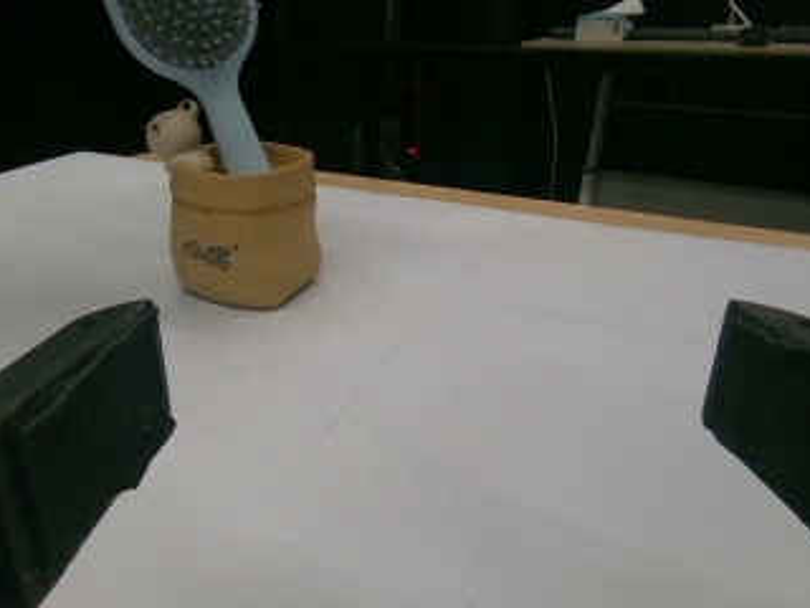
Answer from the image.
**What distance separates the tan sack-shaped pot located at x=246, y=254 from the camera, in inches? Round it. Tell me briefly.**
The camera is separated from the tan sack-shaped pot located at x=246, y=254 by 11 in.

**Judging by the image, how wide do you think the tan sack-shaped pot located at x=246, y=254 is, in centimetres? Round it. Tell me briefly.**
For the tan sack-shaped pot located at x=246, y=254, the width is 8 cm.

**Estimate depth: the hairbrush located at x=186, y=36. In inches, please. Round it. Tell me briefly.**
From where the picture was taken, the hairbrush located at x=186, y=36 is about 10 in away.

